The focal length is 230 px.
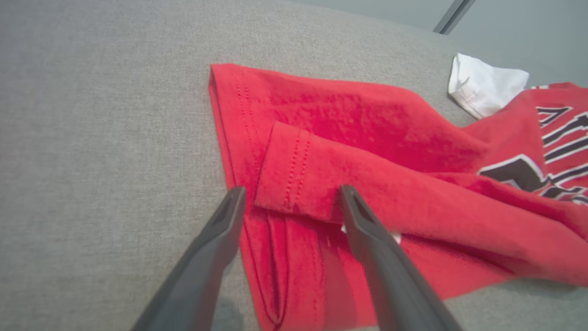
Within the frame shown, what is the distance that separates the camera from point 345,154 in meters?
0.110

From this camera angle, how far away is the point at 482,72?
264mm

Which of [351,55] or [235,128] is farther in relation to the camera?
[351,55]

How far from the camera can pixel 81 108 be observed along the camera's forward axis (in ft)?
0.417

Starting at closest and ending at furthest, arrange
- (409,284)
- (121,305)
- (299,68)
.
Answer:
(409,284) < (121,305) < (299,68)

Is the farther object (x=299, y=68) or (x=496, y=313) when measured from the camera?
(x=299, y=68)

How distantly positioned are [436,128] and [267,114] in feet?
0.308

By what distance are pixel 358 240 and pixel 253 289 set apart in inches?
2.09

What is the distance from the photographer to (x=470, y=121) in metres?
0.210

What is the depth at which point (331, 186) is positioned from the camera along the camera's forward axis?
0.108 m

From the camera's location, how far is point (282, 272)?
0.330ft

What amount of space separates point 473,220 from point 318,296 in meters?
0.077

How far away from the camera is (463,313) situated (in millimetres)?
119

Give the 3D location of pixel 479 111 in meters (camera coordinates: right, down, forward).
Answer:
(0.172, -0.050, 0.213)

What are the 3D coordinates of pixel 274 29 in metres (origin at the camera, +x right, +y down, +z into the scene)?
(-0.018, -0.125, 0.220)

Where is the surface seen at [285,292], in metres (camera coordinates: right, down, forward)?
(-0.004, 0.054, 0.097)

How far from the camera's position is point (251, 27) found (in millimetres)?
214

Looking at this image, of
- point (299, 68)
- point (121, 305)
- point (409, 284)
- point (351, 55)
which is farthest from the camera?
point (351, 55)

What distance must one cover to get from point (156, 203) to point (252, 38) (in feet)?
0.519

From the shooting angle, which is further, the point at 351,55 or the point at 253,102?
the point at 351,55

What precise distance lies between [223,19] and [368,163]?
0.631ft

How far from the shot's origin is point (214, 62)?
17.3 centimetres

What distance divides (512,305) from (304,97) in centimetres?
17.7
